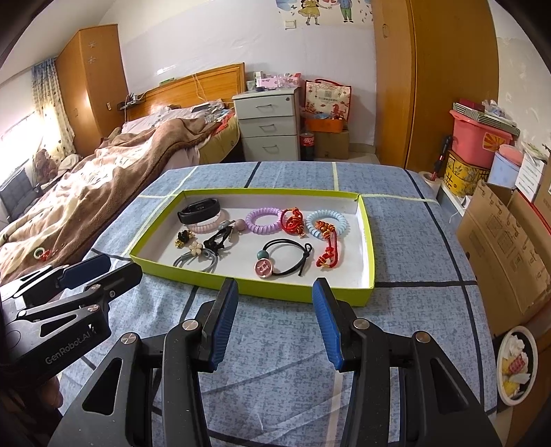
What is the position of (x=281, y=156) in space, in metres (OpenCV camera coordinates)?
(0.044, -0.463, 1.416)

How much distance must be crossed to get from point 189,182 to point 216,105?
1326mm

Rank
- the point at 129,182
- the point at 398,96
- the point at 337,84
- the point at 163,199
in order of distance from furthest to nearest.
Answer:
the point at 337,84, the point at 398,96, the point at 129,182, the point at 163,199

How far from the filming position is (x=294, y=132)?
1.29 m

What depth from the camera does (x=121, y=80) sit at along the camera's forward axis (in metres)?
1.49

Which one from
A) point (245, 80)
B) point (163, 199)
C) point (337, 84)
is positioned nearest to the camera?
point (163, 199)

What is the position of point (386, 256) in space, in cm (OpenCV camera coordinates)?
(12.8, 3.7, 22.2)

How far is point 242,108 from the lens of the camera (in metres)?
1.22

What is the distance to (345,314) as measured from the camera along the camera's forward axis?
0.08 m

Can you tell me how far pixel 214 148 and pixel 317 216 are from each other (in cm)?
101.3

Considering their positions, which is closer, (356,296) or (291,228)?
(356,296)

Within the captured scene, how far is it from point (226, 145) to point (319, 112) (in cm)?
74.0

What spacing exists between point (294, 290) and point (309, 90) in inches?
61.72

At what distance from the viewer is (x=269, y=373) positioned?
0.14 meters

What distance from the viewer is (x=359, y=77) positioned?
1284 millimetres

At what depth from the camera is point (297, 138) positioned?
4.420 ft

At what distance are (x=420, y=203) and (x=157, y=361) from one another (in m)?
0.37

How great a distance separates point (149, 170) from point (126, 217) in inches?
16.64

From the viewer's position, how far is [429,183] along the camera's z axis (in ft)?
2.72

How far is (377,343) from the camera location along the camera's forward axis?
0.06 m

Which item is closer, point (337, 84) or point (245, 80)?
point (337, 84)

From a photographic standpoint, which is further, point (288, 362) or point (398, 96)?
point (398, 96)

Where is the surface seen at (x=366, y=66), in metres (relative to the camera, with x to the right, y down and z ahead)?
(0.704, -1.221, 1.203)
